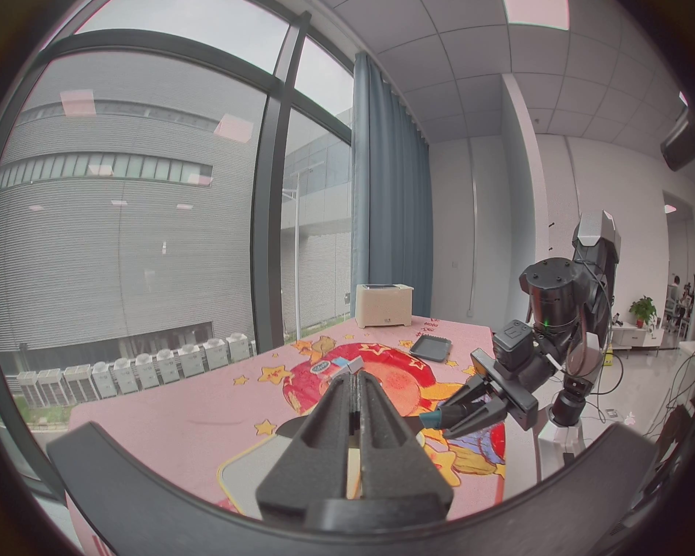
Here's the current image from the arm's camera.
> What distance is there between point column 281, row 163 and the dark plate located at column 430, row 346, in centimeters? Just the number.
99.9
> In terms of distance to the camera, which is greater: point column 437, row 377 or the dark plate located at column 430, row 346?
dark plate located at column 430, row 346
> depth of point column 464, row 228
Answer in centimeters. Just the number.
259.6
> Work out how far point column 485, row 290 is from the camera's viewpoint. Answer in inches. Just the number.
99.3
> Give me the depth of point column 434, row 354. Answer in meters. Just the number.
0.525
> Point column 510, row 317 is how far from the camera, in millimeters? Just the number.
2076
